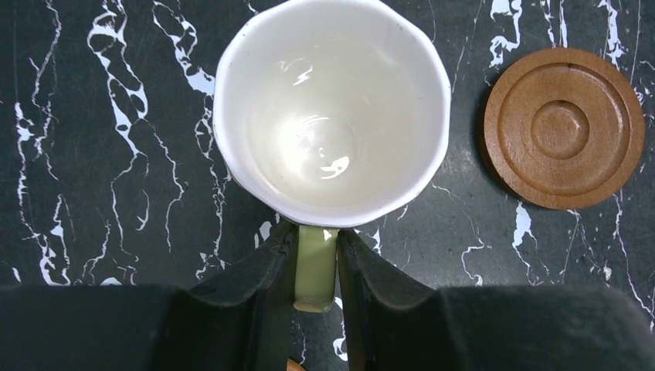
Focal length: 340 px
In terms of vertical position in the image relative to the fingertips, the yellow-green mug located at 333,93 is further up.
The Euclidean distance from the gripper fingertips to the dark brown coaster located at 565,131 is 20cm.
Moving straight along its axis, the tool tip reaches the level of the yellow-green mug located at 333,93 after 4cm.
